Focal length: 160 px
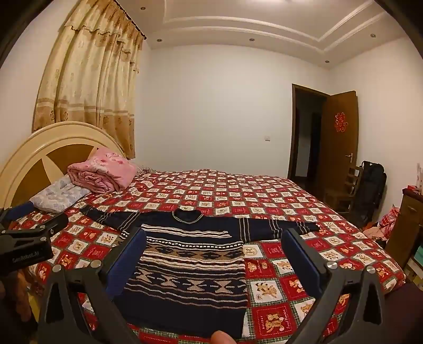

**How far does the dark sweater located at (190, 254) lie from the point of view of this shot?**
48.9 centimeters

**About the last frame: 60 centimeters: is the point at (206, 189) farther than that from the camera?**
yes

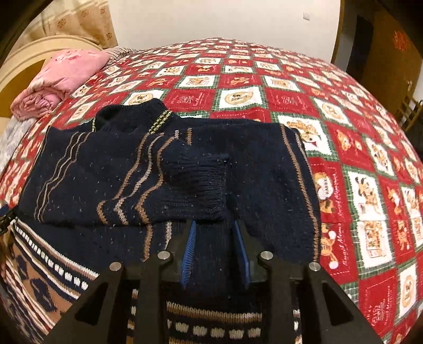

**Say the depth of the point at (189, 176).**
14.2 centimeters

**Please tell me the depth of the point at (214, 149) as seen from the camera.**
16.6 centimeters

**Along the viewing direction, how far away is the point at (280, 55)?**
53.9 centimeters

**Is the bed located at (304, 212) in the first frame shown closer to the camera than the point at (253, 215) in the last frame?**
no

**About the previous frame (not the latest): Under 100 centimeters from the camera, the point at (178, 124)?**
no

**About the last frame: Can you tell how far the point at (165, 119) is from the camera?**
19.5 centimeters

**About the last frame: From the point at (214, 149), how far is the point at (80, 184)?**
16.1 centimeters

